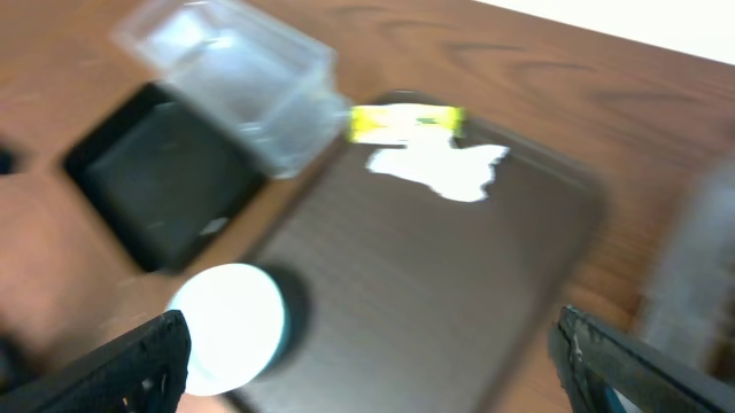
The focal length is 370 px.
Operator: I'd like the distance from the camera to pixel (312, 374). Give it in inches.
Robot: 14.5 inches
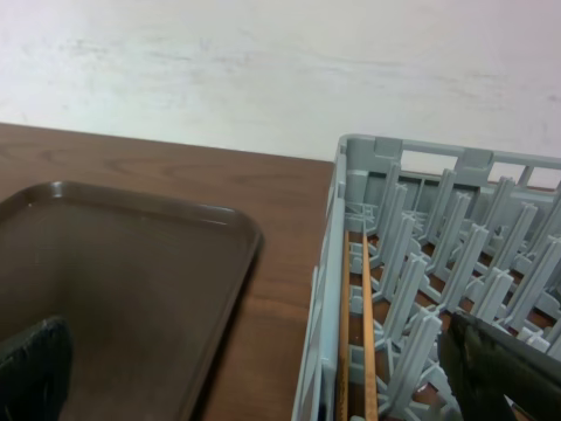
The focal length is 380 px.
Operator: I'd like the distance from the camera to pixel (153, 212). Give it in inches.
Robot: 17.3 inches
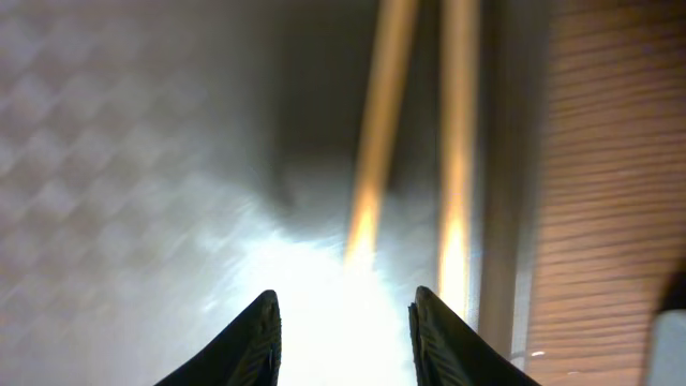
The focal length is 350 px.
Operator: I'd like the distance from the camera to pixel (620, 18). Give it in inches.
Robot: 4.5 inches
